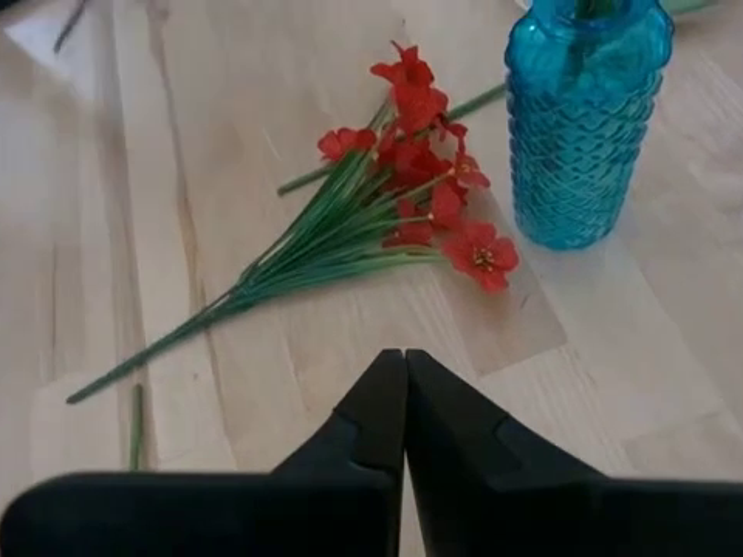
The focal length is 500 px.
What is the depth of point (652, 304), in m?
0.24
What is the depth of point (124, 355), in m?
0.32
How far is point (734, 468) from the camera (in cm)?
20.9
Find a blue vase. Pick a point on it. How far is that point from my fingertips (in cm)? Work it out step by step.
Where the fingertips would meet: at (409, 367), depth ≈ 10.9 cm
Blue vase: at (585, 54), depth ≈ 16.1 cm
Ahead = object depth − fingertip depth = 16.1 − 10.9 = 5.2 cm
Right of the fingertips ≈ 6.2 cm
Down from the fingertips ≈ -9.2 cm
Straight-line distance = √(ahead² + right² + down²) = √(5.2² + 6.2² + (-9.2)²) = 12.3 cm
